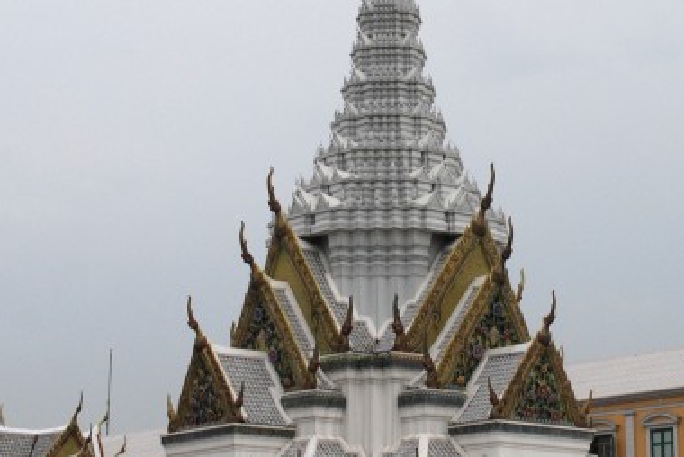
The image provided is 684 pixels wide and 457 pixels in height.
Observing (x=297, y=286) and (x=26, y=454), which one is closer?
(x=297, y=286)

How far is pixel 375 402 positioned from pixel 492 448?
2.55 meters

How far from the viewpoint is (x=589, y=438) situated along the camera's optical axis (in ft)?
108

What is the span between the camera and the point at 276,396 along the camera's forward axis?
33.3 meters

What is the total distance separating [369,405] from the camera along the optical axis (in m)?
32.4

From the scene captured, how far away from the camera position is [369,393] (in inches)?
1278

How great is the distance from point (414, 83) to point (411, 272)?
179 inches

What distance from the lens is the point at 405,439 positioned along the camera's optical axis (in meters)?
31.8

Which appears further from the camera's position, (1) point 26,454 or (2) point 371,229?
(1) point 26,454

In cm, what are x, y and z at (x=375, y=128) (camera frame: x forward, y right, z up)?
(3620, 72, 214)

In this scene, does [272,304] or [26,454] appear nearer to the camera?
[272,304]

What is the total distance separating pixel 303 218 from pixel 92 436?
12038 millimetres

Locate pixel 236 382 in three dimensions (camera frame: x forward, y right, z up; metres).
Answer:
(33.16, -2.06, -3.01)

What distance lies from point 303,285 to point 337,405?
3.08 meters

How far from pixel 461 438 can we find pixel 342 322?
11.4 ft

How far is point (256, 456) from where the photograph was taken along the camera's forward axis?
32367mm

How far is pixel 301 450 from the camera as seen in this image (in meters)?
32.0

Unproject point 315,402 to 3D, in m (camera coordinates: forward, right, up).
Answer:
(32.44, -0.50, -3.33)

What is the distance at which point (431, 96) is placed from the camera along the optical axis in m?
37.0

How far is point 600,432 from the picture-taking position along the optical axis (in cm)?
5660

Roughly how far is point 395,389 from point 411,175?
5067 millimetres
